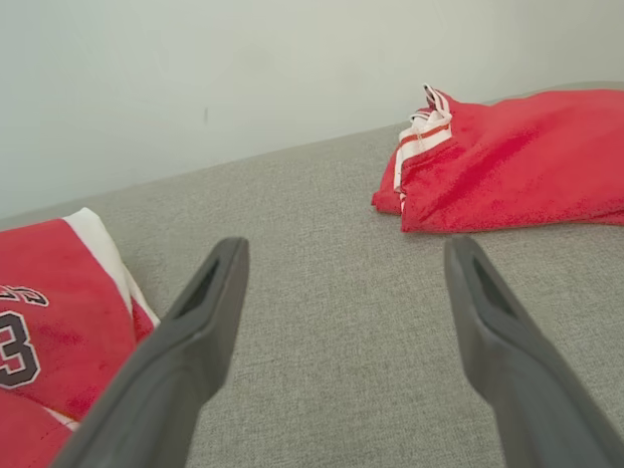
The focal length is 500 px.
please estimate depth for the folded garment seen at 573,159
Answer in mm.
260
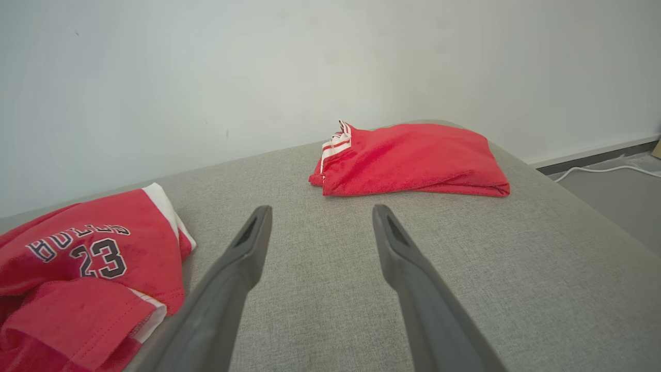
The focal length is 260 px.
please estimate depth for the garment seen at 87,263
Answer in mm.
174
